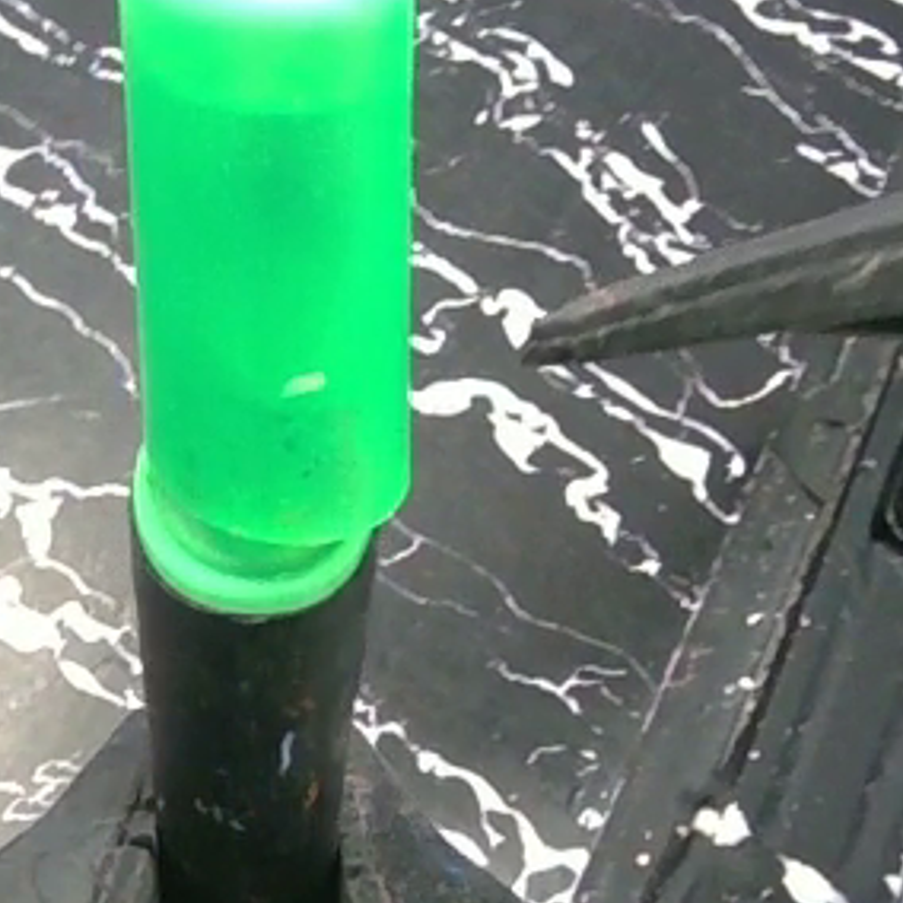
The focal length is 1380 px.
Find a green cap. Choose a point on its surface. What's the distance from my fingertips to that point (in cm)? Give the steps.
Where the fingertips would meet: pixel (245, 740), depth ≈ 14.9 cm
Green cap: pixel (268, 7), depth ≈ 6.6 cm
Ahead = object depth - fingertip depth = 6.6 - 14.9 = -8.3 cm
Right of the fingertips ≈ 0.2 cm
Down from the fingertips ≈ -4.5 cm
Straight-line distance = √(ahead² + right² + down²) = √((-8.3)² + 0.2² + (-4.5)²) = 9.4 cm
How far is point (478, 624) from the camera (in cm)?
42.7
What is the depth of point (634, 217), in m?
0.509
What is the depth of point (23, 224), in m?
0.441
